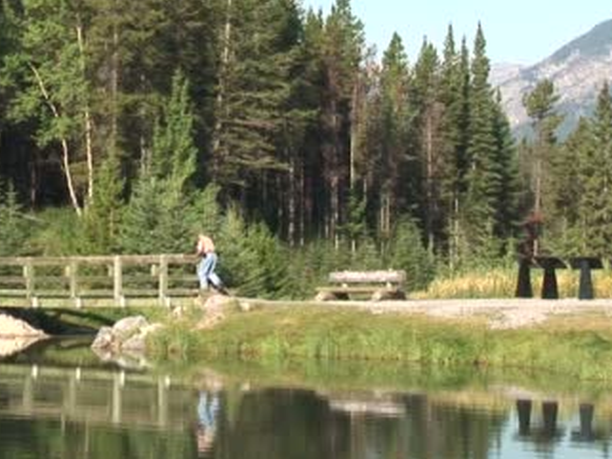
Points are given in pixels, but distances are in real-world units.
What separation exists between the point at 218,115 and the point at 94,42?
9885 mm

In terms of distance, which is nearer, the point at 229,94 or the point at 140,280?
the point at 140,280

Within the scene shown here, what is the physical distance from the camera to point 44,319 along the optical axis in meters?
48.1

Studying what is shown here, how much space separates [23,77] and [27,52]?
1.43 metres

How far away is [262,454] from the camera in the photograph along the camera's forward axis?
22.7 meters

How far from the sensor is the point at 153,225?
5025 centimetres

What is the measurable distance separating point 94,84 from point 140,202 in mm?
25621

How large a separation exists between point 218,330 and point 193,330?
782 mm

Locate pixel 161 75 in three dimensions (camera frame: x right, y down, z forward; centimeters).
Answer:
(-787, -839, 7518)

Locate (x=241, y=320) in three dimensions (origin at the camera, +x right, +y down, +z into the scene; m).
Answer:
(-1.81, 2.55, 38.81)

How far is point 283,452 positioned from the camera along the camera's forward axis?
22.9 metres

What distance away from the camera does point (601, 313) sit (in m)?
35.4

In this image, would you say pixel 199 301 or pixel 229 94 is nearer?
pixel 199 301

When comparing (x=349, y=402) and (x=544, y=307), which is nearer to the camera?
(x=349, y=402)

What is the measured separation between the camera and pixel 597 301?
37.6m

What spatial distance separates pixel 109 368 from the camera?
36.2 m

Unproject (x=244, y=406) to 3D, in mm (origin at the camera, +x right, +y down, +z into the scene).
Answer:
(-1238, 3591, 28249)

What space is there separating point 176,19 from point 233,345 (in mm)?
41780

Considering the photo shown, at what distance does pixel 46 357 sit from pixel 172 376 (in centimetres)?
734

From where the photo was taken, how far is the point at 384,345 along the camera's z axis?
36.7m

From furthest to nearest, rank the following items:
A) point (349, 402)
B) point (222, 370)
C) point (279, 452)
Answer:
point (222, 370) > point (349, 402) > point (279, 452)

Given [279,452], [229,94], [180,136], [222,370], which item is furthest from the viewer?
[229,94]

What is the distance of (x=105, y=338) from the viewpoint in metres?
42.1
